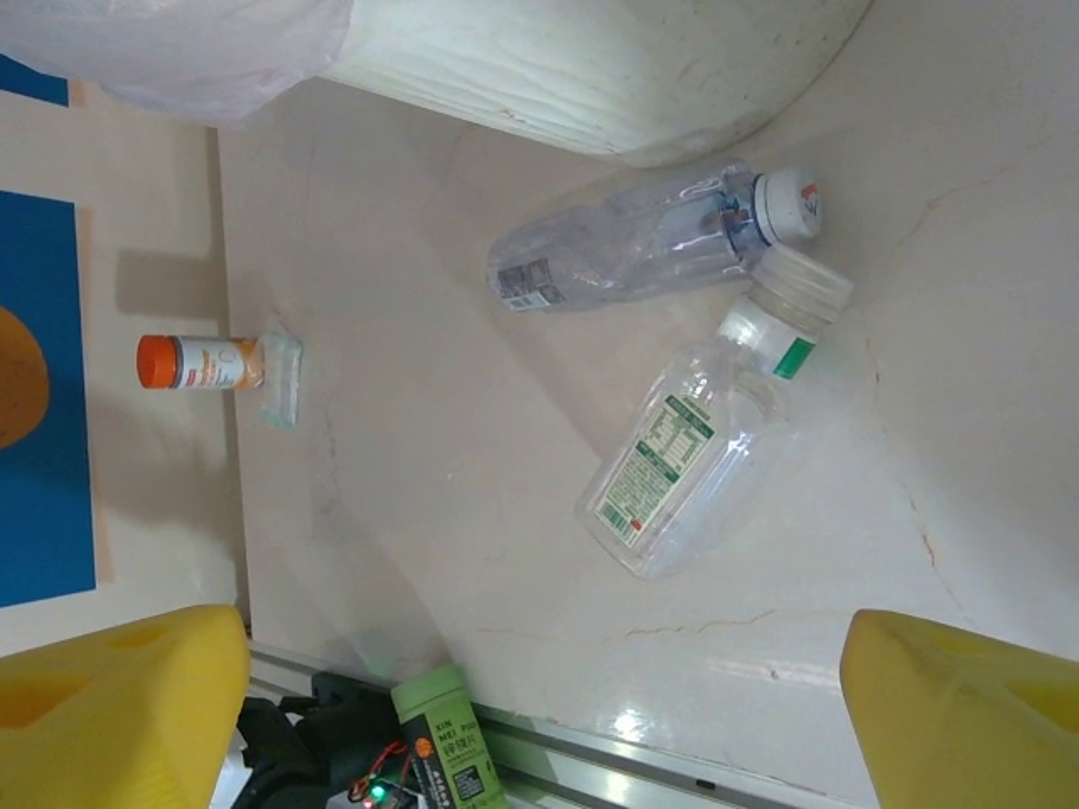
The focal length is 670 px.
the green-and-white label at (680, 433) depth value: 29.4 centimeters
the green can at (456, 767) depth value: 43.3 centimeters
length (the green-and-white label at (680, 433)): 7.2 centimeters
